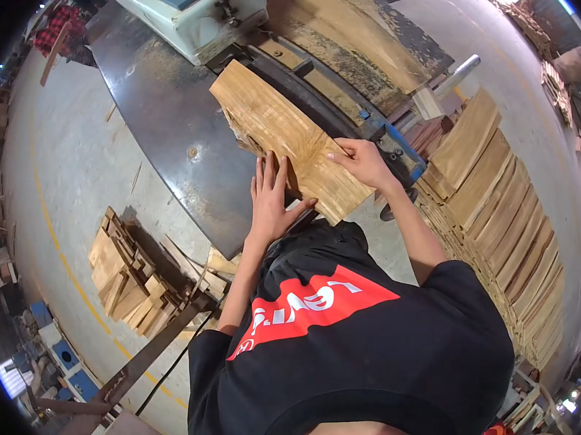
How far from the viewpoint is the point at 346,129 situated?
51.1 centimetres

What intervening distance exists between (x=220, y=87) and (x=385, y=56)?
18.21 inches

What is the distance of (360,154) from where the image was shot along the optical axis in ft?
1.269

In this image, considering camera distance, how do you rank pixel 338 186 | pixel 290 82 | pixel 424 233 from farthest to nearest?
pixel 290 82 → pixel 338 186 → pixel 424 233

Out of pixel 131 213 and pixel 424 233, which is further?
pixel 131 213

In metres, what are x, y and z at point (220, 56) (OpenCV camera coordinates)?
(-0.217, -0.479, 0.515)

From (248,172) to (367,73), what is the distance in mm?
429

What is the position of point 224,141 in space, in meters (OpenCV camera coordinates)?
(-0.169, -0.196, 0.531)

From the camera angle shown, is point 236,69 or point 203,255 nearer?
point 236,69

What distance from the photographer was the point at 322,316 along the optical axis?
0.735ft

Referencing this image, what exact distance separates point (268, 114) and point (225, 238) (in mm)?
319

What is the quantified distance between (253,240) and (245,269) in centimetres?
6.0

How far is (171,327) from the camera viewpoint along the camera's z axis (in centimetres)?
92.1

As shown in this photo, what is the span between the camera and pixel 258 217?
1.460 feet

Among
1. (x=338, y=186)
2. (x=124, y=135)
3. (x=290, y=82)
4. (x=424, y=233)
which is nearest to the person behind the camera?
(x=424, y=233)

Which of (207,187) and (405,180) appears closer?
(405,180)

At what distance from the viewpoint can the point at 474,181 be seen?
2.035 ft

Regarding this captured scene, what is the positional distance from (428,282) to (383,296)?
175 mm

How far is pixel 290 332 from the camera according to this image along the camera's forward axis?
0.713ft

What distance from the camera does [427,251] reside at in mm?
352

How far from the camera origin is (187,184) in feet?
1.785

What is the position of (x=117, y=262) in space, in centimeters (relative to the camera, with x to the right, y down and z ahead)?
(-110.2, 27.3, 108.3)

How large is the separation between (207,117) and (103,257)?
1301 millimetres
